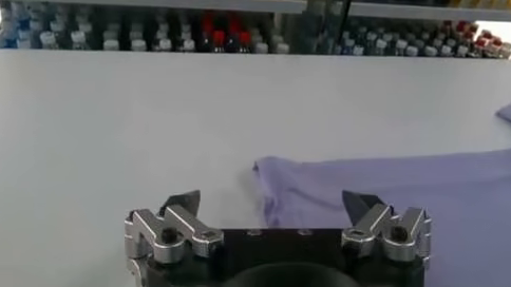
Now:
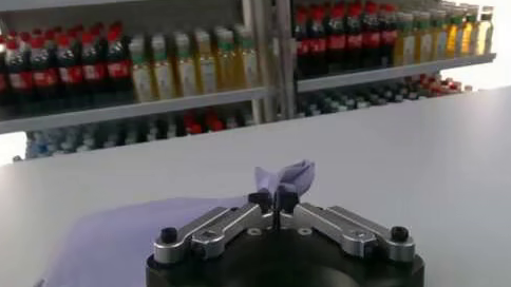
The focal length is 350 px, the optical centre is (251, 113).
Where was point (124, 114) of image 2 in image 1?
[131, 1]
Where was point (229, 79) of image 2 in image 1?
out of view
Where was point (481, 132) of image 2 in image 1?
out of view
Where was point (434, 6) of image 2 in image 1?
out of view
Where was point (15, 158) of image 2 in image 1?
out of view
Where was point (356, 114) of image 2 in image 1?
[462, 64]
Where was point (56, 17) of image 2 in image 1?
out of view
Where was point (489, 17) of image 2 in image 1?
out of view
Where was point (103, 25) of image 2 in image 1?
out of view
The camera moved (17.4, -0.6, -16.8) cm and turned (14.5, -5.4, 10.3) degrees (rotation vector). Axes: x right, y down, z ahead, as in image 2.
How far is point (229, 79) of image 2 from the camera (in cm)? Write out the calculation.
Same point in image 1: out of view, so can't triangulate
Depth by eye ≈ 120.1 cm
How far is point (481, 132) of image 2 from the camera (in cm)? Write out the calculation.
Same point in image 1: out of view, so can't triangulate
Depth by eye ≈ 59.0 cm
